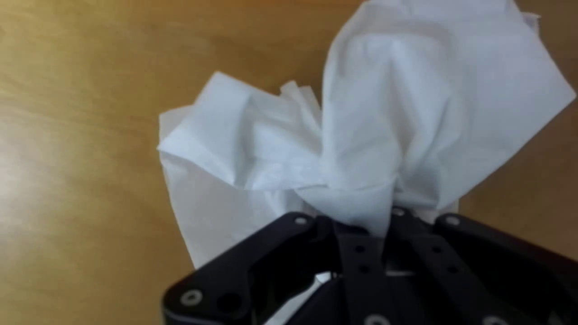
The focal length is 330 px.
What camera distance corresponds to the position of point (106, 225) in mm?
158

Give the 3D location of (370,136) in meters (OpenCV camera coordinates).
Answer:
(0.032, -0.011, 0.133)

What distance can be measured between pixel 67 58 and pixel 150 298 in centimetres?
11.9

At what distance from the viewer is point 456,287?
0.263 ft

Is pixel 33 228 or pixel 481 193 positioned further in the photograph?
pixel 481 193

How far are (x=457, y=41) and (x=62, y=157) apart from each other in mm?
181

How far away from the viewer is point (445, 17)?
14.6 centimetres

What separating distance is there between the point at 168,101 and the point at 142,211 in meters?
0.05

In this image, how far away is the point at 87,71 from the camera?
0.14 meters

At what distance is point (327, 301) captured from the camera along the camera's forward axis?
8.6 centimetres

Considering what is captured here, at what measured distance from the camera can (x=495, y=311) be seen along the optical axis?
2.83 inches

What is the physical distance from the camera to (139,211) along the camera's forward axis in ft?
0.52

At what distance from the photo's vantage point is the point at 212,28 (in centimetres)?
14.7

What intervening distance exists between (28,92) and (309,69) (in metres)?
0.12

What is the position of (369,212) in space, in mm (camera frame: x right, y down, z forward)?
(30, 19, 127)

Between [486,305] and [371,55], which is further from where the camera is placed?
[371,55]

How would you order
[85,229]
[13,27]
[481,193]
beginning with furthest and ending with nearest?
[481,193]
[85,229]
[13,27]

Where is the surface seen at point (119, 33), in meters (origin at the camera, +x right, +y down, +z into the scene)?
(-0.073, -0.056, 0.141)

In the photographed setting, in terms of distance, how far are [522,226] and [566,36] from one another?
11.1cm

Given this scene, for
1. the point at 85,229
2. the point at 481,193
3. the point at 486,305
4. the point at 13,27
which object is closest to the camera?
the point at 486,305

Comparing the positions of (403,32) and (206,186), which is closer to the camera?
(403,32)

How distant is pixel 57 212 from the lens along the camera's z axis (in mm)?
153

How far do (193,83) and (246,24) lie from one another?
36 mm
